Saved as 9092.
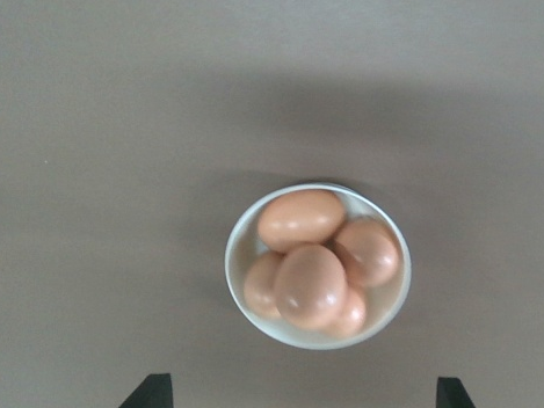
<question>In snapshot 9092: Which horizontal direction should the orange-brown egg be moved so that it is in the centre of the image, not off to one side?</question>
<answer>Left.</answer>
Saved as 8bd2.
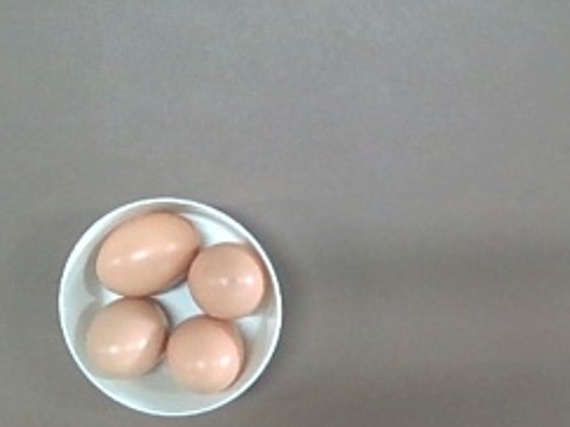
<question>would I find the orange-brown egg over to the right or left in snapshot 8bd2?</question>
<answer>Left.</answer>
